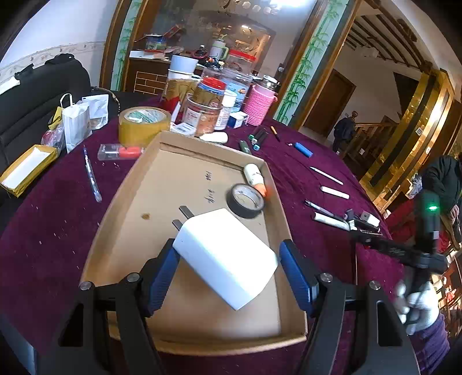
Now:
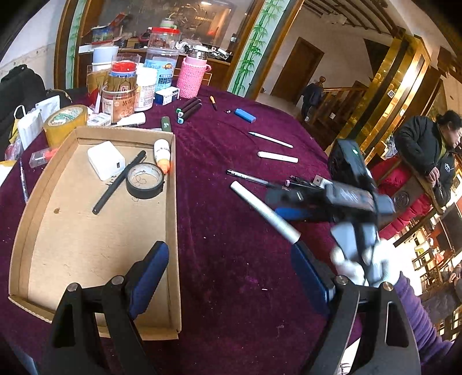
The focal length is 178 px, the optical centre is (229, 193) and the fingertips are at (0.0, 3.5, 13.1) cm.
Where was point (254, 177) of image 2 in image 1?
[324, 209]
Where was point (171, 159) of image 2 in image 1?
[267, 185]
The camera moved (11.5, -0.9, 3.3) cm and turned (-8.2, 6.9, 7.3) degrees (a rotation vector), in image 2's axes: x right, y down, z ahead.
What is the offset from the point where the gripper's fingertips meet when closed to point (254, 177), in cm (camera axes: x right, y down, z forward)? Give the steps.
Match in image 1: (324, 209)
Lens distortion: too large to triangulate
Estimated depth ≈ 33.4 cm
Right of the camera = (x − centre x) × depth / focal length = (254 − 229) × 33.4 / 178 = 4.7 cm
Down from the camera = (y − centre y) × depth / focal length = (177 − 193) × 33.4 / 178 = -3.0 cm
From the fingertips = (right, down, depth) − fingertips = (4.7, -3.0, 33.4) − (0.0, 3.5, 13.1) = (4.7, -6.5, 20.3) cm
Would closing now pinch that exact spot? no
